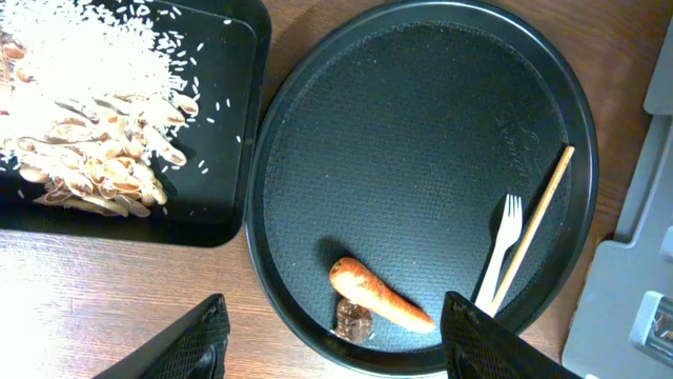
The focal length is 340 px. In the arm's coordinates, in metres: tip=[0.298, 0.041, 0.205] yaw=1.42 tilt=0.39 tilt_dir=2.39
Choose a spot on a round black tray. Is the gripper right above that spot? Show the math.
Round black tray: at (421, 137)
Spot straight below the gripper: (283, 196)
Gap right in the picture ≈ 0.129 m
Gap up in the picture ≈ 0.054 m
Picture right, in the arm's axes = (cos(yaw), sin(yaw)) = (cos(1.42), sin(1.42)) = (0.150, 0.989)
Picture up, in the arm's axes = (-sin(yaw), cos(yaw)) = (-0.989, 0.150)
Move = gap right × picture right + gap up × picture up = 0.129 × (0.150, 0.989) + 0.054 × (-0.989, 0.150) = (-0.034, 0.136) m
New position = tip + move = (0.298, 0.041) + (-0.034, 0.136) = (0.264, 0.177) m
Distance to move = √((-0.034)² + 0.136²) = 0.140 m
Lined up (within 0.02 m)? 0.140 ≥ 0.02, so no
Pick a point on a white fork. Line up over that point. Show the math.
White fork: at (500, 253)
Spot straight below the gripper: (283, 196)
Gap right in the picture ≈ 0.228 m
Gap up in the picture ≈ -0.067 m
Picture right, in the arm's axes = (cos(yaw), sin(yaw)) = (cos(1.42), sin(1.42)) = (0.150, 0.989)
Picture up, in the arm's axes = (-sin(yaw), cos(yaw)) = (-0.989, 0.150)
Move = gap right × picture right + gap up × picture up = 0.228 × (0.150, 0.989) + (-0.067) × (-0.989, 0.150) = (0.100, 0.215) m
New position = tip + move = (0.298, 0.041) + (0.100, 0.215) = (0.398, 0.256) m
Distance to move = √(0.100² + 0.215²) = 0.237 m
Lined up to begin with (within 0.02 m)? 0.237 ≥ 0.02, so no
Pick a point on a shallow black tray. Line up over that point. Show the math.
Shallow black tray: at (252, 126)
Spot straight below the gripper: (283, 196)
Gap right in the picture ≈ -0.024 m
Gap up in the picture ≈ 0.060 m
Picture right, in the arm's axes = (cos(yaw), sin(yaw)) = (cos(1.42), sin(1.42)) = (0.150, 0.989)
Picture up, in the arm's axes = (-sin(yaw), cos(yaw)) = (-0.989, 0.150)
Move = gap right × picture right + gap up × picture up = -0.024 × (0.150, 0.989) + 0.060 × (-0.989, 0.150) = (-0.063, -0.015) m
New position = tip + move = (0.298, 0.041) + (-0.063, -0.015) = (0.235, 0.026) m
Distance to move = √((-0.063)² + (-0.015)²) = 0.065 m
Lined up to begin with (within 0.02 m)? 0.065 ≥ 0.02, so no
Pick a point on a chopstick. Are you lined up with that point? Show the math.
Chopstick: at (534, 225)
Spot straight below the gripper: (283, 196)
Gap right in the picture ≈ 0.272 m
Gap up in the picture ≈ -0.039 m
Picture right, in the arm's axes = (cos(yaw), sin(yaw)) = (cos(1.42), sin(1.42)) = (0.150, 0.989)
Picture up, in the arm's axes = (-sin(yaw), cos(yaw)) = (-0.989, 0.150)
Move = gap right × picture right + gap up × picture up = 0.272 × (0.150, 0.989) + (-0.039) × (-0.989, 0.150) = (0.079, 0.263) m
New position = tip + move = (0.298, 0.041) + (0.079, 0.263) = (0.377, 0.304) m
Distance to move = √(0.079² + 0.263²) = 0.275 m
Lined up (within 0.02 m)? 0.275 ≥ 0.02, so no
